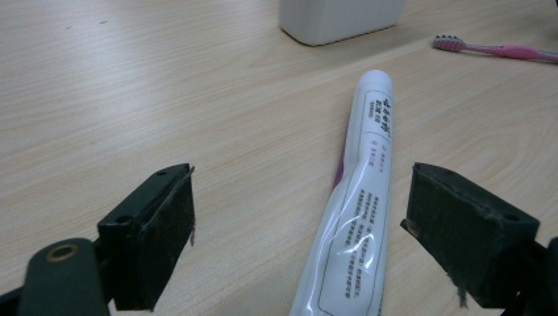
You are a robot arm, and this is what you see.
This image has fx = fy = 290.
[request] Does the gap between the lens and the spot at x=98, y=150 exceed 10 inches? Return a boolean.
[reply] False
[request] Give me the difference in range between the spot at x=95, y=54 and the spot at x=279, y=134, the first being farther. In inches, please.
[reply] 2.0
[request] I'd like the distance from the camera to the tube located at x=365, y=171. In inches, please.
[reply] 6.2
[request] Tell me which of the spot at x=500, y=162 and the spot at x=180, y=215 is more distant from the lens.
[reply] spot at x=500, y=162
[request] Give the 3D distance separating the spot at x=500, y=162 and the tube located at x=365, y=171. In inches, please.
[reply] 4.8
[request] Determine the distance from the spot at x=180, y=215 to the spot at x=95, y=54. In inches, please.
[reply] 9.7
